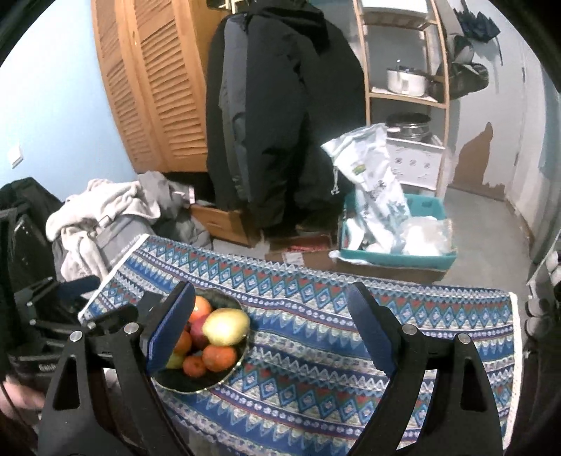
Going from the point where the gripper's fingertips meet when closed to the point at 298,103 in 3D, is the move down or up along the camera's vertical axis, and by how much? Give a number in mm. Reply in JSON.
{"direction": "up", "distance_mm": 363}

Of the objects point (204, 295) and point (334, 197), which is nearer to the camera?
point (204, 295)

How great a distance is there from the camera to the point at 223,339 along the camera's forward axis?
30.1cm

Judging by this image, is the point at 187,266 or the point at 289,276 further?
the point at 187,266

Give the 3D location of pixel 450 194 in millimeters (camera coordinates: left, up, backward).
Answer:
(-1283, 233, -1145)

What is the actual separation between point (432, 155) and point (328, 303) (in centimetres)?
58.1

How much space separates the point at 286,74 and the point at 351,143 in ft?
0.828

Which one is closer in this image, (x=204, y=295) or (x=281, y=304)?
(x=281, y=304)

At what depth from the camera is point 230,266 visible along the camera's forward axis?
0.524 metres

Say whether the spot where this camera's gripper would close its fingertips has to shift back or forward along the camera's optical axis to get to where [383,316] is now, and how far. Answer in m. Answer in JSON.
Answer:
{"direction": "back", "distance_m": 0.052}

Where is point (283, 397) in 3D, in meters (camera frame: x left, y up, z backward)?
(-0.020, -0.278, -0.271)

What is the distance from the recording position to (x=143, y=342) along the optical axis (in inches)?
2.48

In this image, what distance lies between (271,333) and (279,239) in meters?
0.613

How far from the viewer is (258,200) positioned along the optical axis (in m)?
0.651

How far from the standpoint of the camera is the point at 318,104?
50.9 centimetres

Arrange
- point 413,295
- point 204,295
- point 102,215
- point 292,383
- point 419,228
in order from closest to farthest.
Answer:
1. point 292,383
2. point 413,295
3. point 204,295
4. point 419,228
5. point 102,215

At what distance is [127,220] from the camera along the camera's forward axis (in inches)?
24.51

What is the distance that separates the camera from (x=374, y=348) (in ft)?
0.235

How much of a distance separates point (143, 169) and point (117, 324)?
120.0 centimetres

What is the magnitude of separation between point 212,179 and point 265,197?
243mm

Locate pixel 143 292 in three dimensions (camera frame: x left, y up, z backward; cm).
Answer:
(35.8, -18.3, -51.3)

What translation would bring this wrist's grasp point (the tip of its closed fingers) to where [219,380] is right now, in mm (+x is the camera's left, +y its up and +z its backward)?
(85, -211, -149)

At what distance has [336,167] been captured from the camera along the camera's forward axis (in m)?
0.512

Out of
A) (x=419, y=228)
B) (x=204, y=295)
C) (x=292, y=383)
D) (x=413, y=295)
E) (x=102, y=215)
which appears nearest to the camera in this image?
(x=292, y=383)

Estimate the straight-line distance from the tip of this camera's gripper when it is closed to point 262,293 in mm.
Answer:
349

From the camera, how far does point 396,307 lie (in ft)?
1.178

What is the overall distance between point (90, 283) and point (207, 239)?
0.945 m
